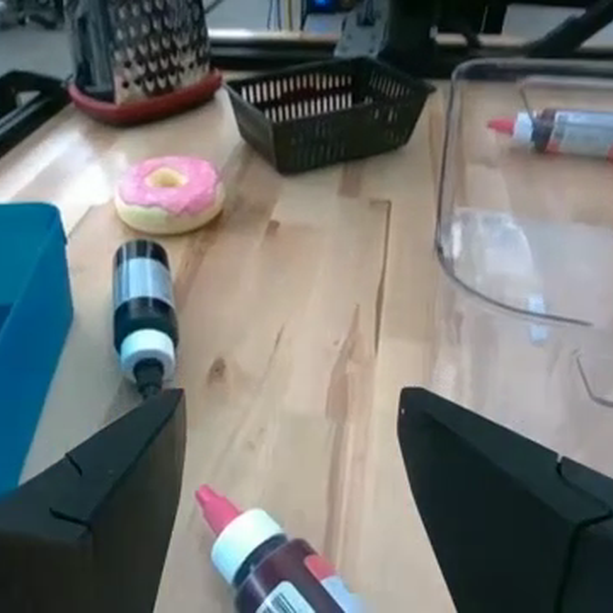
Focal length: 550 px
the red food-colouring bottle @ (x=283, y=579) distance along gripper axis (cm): 5
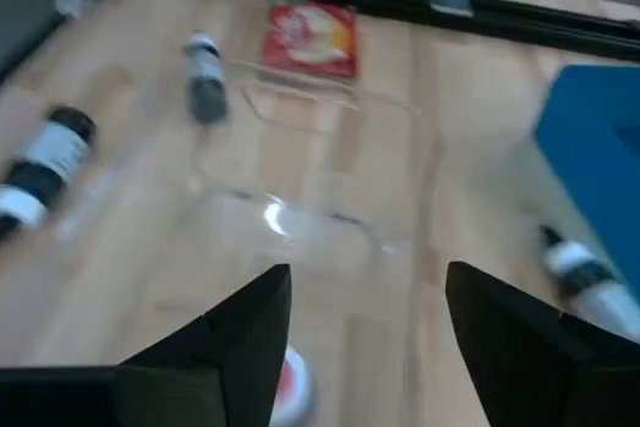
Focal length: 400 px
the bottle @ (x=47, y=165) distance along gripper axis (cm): 17
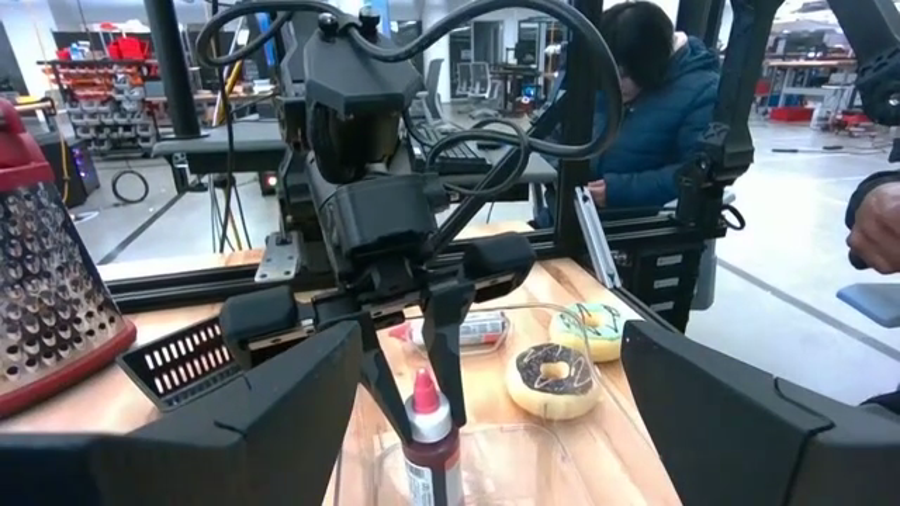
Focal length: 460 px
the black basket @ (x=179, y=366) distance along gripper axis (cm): 26
